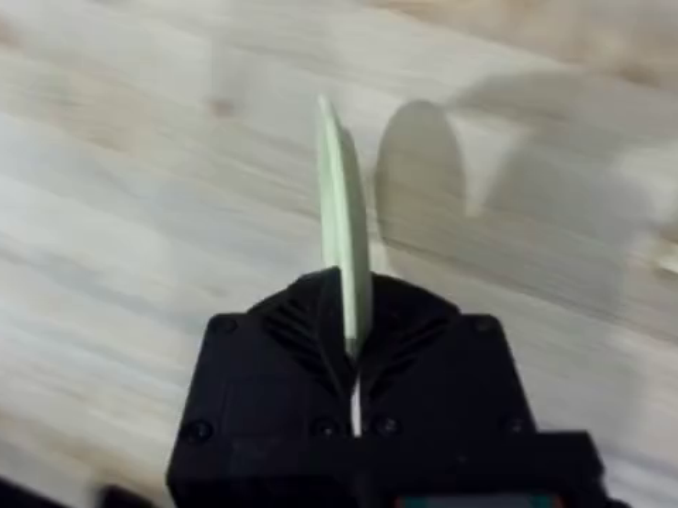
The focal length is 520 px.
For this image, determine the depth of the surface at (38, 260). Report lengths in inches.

About 15.9 in

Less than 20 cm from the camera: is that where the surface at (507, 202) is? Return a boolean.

False

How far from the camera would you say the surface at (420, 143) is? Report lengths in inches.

About 12.7 in

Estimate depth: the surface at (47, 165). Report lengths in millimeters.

About 384 mm

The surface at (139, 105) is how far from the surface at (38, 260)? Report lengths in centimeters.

About 15.1 cm

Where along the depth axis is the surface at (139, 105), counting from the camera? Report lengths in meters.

About 0.358 m

